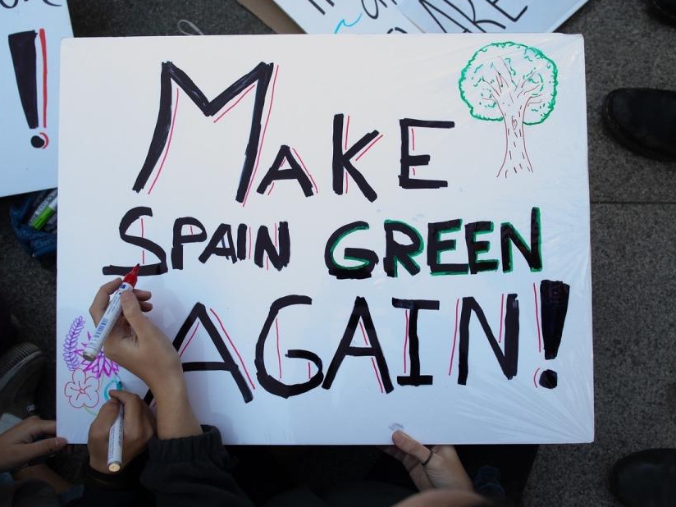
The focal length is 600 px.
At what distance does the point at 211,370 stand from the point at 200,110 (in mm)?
280

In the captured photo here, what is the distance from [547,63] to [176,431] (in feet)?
1.81

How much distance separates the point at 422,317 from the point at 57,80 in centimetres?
63

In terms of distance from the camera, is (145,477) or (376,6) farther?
(376,6)

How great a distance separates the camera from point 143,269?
2.12 ft

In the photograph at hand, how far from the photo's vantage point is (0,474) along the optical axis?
811 millimetres

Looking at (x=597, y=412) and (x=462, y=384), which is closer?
(x=462, y=384)

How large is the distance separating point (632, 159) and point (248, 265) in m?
0.71

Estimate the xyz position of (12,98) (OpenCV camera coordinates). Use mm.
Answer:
(-459, -219, 853)

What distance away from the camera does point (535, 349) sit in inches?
25.3

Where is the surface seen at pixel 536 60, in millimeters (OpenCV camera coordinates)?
(218, -211, 656)

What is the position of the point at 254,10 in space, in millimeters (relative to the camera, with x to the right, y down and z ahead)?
(-144, -420, 1041)

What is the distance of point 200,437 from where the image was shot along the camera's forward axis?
1.96 feet

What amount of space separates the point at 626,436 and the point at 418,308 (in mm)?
543

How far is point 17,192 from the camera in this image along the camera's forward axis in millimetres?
859

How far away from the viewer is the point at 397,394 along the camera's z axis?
2.11 ft

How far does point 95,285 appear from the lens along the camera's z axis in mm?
650

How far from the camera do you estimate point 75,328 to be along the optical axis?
65 cm

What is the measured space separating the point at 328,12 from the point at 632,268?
25.8 inches

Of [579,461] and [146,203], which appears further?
[579,461]

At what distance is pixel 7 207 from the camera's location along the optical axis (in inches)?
39.9
